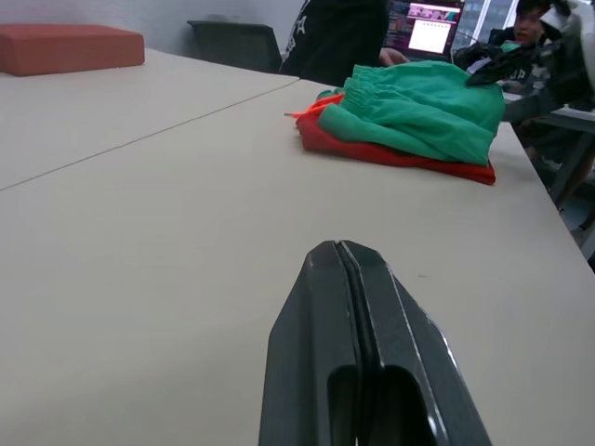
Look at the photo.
What distance is the spot at (440, 173) from the camera at (millimetres)? Answer: 382 millimeters.
Distance from camera: which is greater, the spot at (163, 35) or the spot at (312, 298)? Answer: The spot at (163, 35).
camera to the spot at (392, 178) longer than camera to the spot at (430, 325)? Answer: Yes.
Based on this photo, what's the distance between the spot at (392, 178) and the spot at (440, 173) (millimetres)? Answer: 69 millimeters.
Guess how far the spot at (508, 59) is from the lens. Report lengths in millimetres. Answer: 400 millimeters.
Distance of the spot at (479, 190) from the lens (millimetres)? Answer: 358 millimeters.
